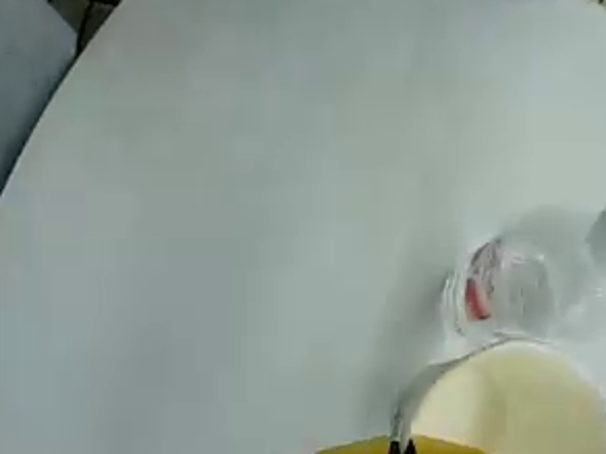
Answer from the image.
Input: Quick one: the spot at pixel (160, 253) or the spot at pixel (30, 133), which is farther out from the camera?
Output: the spot at pixel (30, 133)
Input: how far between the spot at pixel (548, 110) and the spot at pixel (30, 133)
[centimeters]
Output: 44.9 centimeters
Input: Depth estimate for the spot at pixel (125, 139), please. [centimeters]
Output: 31.4 centimeters
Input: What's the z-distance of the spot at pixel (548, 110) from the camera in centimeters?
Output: 30.8 centimeters
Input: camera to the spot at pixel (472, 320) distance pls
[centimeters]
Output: 19.4 centimeters
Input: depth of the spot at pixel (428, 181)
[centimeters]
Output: 29.3 centimeters
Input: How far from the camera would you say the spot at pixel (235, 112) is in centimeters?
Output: 31.6 centimeters
